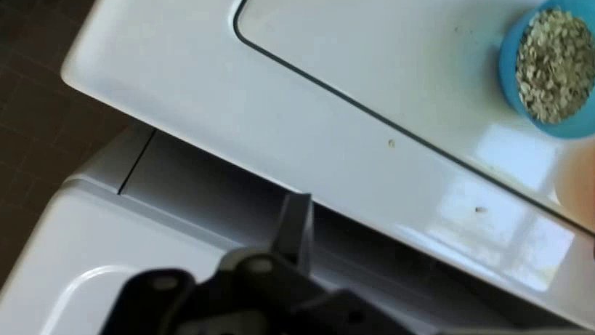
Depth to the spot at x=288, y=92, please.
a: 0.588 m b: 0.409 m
b
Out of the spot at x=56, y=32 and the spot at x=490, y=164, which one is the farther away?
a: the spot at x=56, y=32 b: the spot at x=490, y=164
a
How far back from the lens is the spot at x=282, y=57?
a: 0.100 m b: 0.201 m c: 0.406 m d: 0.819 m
c
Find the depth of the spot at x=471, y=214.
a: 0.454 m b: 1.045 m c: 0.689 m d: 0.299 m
a
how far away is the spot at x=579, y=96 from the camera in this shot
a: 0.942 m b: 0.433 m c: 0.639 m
b
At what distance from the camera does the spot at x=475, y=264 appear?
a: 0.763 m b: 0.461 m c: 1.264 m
b
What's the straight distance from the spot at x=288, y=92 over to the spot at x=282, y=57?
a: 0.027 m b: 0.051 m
a
